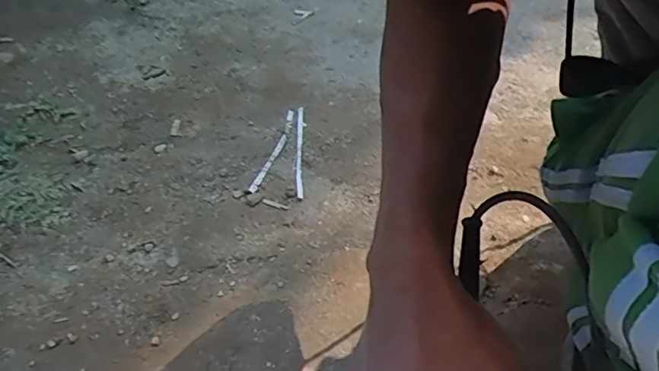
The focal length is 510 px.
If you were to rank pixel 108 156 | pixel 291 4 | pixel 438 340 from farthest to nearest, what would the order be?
pixel 291 4 → pixel 108 156 → pixel 438 340

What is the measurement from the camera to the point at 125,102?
2.933 feet

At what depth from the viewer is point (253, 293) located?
585 mm

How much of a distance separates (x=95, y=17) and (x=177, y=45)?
20.4cm

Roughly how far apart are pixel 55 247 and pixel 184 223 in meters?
0.169

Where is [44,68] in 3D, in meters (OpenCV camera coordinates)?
(-0.528, -0.218, 0.949)

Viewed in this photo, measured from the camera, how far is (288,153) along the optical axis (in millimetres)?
768

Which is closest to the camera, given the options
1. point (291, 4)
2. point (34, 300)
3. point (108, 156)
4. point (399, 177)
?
point (399, 177)

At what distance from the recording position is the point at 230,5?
1130 mm

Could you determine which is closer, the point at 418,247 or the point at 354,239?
the point at 418,247

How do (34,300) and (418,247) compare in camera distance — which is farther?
(34,300)

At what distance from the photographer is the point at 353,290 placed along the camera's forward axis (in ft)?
1.896

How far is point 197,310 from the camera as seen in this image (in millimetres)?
571

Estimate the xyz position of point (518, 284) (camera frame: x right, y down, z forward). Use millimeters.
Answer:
(209, 110, 564)

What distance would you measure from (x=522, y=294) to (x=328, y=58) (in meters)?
0.578

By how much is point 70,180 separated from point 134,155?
0.096 meters

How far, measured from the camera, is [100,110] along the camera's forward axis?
2.895 feet

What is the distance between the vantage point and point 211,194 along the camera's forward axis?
2.344 ft

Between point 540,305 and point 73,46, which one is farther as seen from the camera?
point 73,46

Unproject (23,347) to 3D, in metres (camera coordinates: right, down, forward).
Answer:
(-0.334, 0.177, 0.557)

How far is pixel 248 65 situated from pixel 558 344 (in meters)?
0.713

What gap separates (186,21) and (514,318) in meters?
0.881

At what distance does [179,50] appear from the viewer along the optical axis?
101.0cm
